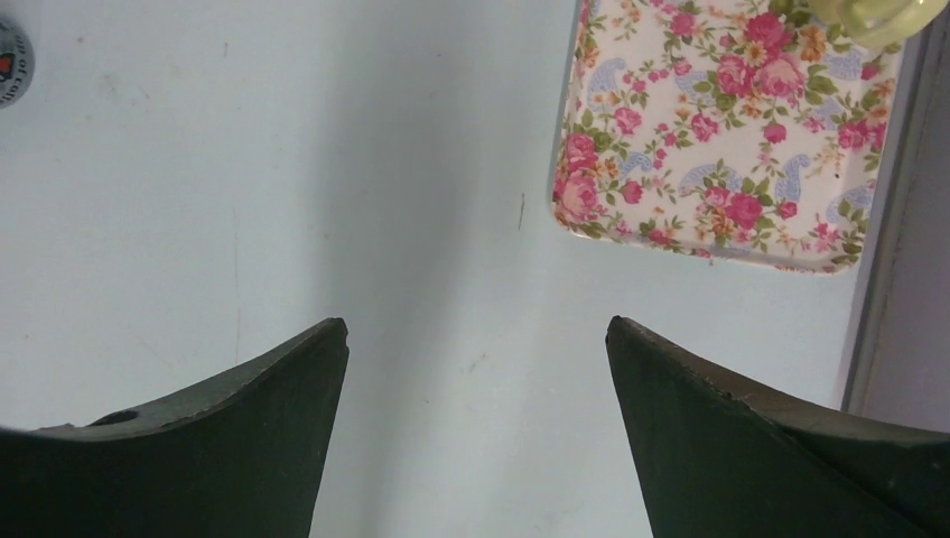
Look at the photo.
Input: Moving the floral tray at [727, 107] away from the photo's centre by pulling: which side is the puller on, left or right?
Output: Right
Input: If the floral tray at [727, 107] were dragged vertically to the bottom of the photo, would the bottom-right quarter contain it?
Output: Yes
